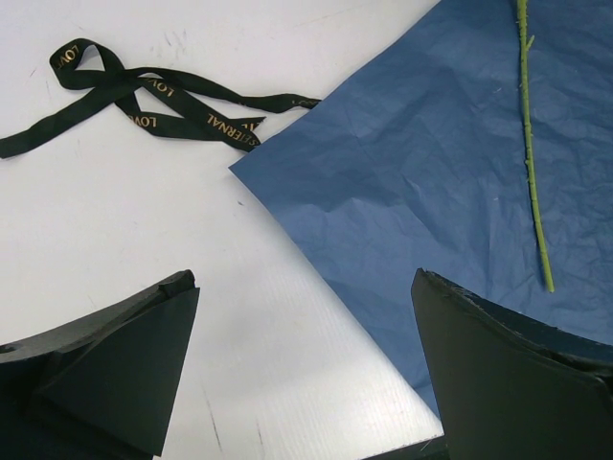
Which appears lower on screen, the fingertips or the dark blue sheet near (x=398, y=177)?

The fingertips

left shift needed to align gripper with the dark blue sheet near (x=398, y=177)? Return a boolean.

False

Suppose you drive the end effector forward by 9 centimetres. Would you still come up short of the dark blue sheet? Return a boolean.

True

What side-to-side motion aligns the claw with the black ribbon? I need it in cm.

Left 21.0 centimetres

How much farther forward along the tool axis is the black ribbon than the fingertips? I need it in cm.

30.0 centimetres

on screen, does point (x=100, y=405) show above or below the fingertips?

Below

